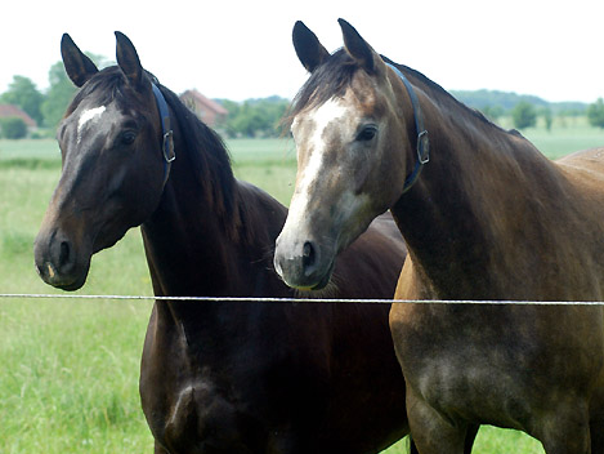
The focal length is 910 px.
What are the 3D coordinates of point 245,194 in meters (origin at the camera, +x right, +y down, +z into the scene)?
(-0.25, -0.14, 3.98)

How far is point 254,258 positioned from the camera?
3860 millimetres

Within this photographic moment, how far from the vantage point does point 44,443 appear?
530 cm

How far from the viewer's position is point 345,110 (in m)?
2.89

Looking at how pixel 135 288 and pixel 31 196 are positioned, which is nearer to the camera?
pixel 135 288

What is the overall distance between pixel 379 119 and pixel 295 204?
398mm

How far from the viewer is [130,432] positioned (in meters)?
5.67

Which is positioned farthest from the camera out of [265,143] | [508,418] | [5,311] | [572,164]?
[265,143]

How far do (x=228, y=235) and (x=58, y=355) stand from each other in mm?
3650

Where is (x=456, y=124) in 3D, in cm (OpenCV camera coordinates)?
(56, -37, 331)

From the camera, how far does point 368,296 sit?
169 inches

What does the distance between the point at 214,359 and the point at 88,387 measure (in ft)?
9.28

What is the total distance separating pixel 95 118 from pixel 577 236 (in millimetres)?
1859

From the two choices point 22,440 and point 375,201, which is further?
point 22,440

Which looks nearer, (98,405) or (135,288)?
(98,405)

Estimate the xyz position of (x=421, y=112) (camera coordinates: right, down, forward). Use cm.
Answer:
(41, -39, 311)

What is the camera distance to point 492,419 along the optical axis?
3302 mm

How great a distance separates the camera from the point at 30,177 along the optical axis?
1196 inches

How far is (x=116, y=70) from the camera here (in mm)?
3607

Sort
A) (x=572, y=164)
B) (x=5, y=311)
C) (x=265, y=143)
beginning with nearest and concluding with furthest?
(x=572, y=164)
(x=5, y=311)
(x=265, y=143)

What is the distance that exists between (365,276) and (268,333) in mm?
801

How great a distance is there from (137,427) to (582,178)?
326 centimetres

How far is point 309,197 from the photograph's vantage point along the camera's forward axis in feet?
9.24
